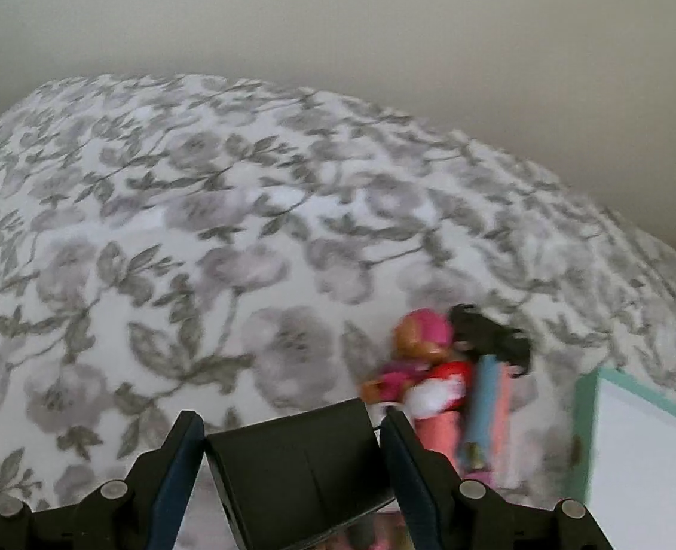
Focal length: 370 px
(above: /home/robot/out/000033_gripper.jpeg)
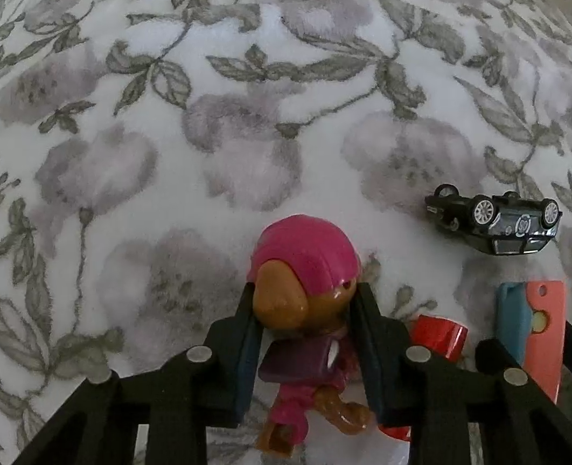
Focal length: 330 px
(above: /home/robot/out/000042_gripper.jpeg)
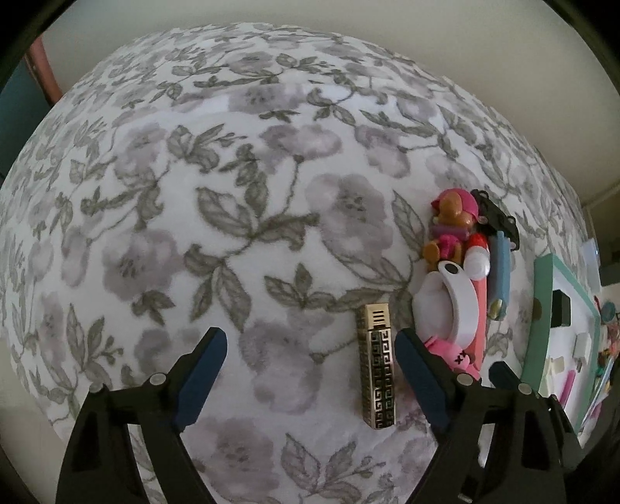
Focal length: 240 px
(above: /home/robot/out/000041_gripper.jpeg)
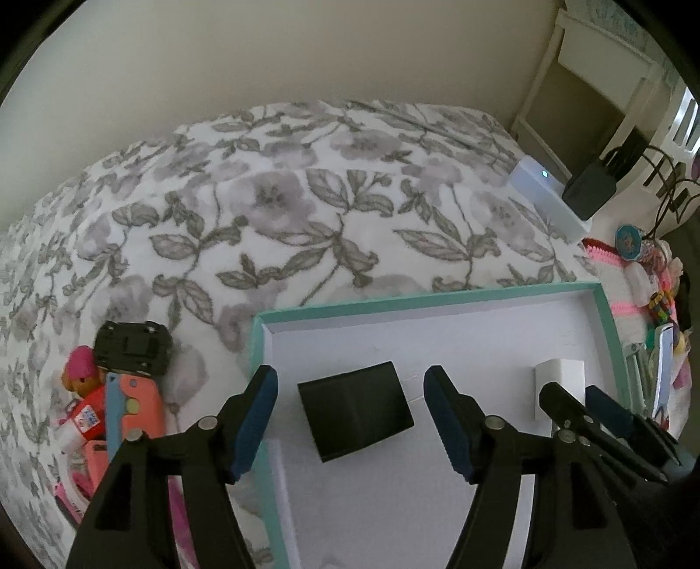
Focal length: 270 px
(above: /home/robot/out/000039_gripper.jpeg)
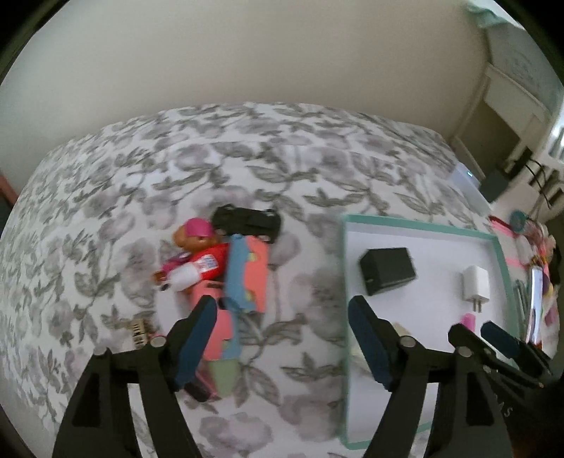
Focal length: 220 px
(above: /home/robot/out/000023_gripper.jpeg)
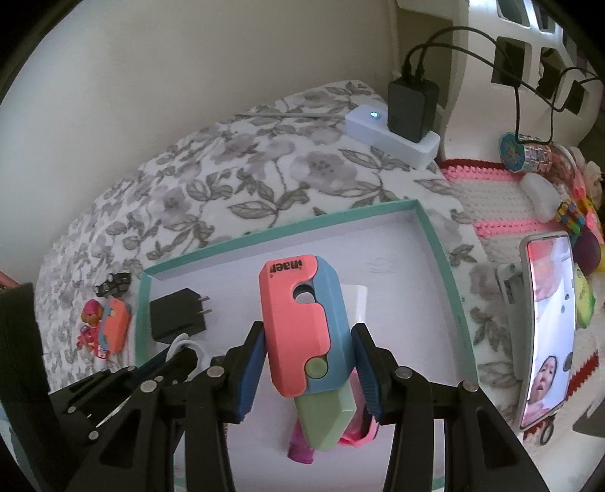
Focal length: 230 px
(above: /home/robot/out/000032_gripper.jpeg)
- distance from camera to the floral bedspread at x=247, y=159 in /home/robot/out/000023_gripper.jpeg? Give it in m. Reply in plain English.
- Along the camera's viewing axis, the floral bedspread at x=247, y=159 in /home/robot/out/000023_gripper.jpeg is 0.296 m out.
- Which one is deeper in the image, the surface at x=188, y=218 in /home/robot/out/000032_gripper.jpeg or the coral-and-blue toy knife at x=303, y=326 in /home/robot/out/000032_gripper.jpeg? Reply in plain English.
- Measured from the camera, the farther of the coral-and-blue toy knife at x=303, y=326 in /home/robot/out/000032_gripper.jpeg and the surface at x=188, y=218 in /home/robot/out/000032_gripper.jpeg is the surface at x=188, y=218 in /home/robot/out/000032_gripper.jpeg.
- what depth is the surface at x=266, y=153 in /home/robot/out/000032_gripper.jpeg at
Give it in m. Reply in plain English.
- The range from the camera to the surface at x=266, y=153 in /home/robot/out/000032_gripper.jpeg is 0.282 m.
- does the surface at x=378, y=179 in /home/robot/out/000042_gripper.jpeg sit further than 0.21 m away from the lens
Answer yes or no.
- No.
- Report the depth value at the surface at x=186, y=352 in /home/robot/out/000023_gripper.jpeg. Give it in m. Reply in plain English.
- The distance between the lens and the surface at x=186, y=352 in /home/robot/out/000023_gripper.jpeg is 0.072 m.
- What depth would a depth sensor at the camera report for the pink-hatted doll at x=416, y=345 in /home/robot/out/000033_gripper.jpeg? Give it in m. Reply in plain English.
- The pink-hatted doll at x=416, y=345 in /home/robot/out/000033_gripper.jpeg has a depth from the camera of 0.223 m.
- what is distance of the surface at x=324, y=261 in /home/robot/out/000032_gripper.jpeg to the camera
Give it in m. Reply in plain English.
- The estimated depth of the surface at x=324, y=261 in /home/robot/out/000032_gripper.jpeg from the camera is 0.118 m.
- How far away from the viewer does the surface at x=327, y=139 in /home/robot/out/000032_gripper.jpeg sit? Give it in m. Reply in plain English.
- The surface at x=327, y=139 in /home/robot/out/000032_gripper.jpeg is at a depth of 0.271 m.
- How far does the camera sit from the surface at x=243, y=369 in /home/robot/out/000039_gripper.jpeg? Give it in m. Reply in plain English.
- The distance between the lens and the surface at x=243, y=369 in /home/robot/out/000039_gripper.jpeg is 0.158 m.
